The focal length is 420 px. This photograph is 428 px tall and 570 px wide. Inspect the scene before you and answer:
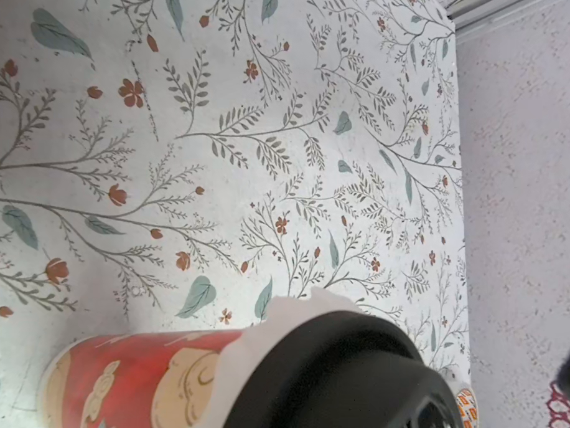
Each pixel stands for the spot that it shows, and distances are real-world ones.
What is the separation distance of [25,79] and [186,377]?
0.18m

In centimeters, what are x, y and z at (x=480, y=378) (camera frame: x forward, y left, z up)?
(60.9, -29.1, -23.3)

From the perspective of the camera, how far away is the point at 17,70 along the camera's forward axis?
21.0 cm

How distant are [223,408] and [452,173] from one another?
48.2cm

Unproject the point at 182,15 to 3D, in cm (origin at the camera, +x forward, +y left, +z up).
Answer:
(28.1, 6.6, 11.6)

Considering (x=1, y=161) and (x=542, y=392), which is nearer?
(x=1, y=161)

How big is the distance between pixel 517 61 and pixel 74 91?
0.61 meters

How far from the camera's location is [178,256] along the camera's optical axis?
0.835 feet

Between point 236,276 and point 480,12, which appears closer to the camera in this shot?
point 236,276

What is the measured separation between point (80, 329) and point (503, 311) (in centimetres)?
58.6

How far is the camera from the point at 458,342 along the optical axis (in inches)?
18.69

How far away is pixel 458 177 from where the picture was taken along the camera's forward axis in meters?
0.52

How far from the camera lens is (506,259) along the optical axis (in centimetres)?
61.4

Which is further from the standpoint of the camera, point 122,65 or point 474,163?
point 474,163

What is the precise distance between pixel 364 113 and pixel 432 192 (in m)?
0.13

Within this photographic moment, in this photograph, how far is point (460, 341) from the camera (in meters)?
0.48

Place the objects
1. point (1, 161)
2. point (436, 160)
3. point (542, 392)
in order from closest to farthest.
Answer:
point (1, 161)
point (436, 160)
point (542, 392)

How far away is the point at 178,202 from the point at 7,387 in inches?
5.08

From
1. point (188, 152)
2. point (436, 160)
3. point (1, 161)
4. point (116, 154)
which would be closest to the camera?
point (1, 161)

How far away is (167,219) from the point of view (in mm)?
252

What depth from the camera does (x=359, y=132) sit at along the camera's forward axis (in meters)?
0.40

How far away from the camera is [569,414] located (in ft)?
1.74

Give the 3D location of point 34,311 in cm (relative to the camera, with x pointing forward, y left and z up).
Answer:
(19.7, 12.3, -4.5)
